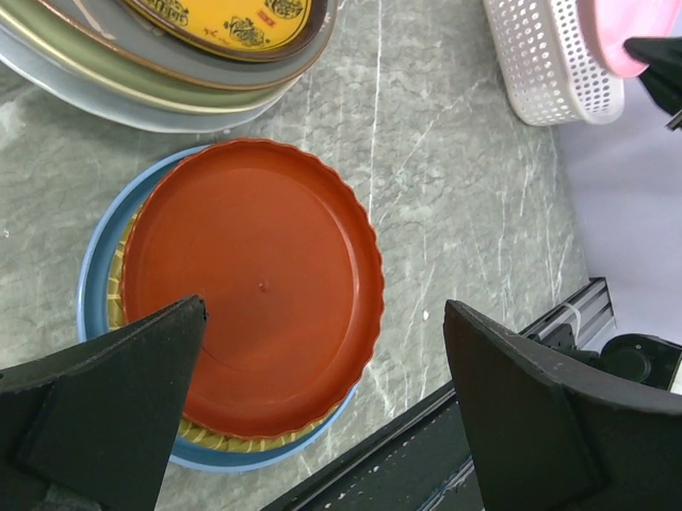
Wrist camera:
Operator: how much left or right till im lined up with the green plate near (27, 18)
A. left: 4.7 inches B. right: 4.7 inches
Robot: A
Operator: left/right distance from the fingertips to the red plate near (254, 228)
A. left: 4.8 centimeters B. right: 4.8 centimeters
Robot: A
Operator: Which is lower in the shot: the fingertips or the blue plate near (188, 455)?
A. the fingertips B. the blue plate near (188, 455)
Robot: B
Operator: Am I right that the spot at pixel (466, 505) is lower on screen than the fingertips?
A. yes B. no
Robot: A
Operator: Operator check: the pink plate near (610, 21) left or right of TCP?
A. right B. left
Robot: A
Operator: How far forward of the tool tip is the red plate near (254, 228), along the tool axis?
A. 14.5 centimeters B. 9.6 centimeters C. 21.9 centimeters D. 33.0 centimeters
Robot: B
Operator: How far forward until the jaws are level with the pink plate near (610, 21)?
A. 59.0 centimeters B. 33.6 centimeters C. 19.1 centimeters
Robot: B
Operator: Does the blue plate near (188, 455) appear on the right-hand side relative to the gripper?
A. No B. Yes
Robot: A
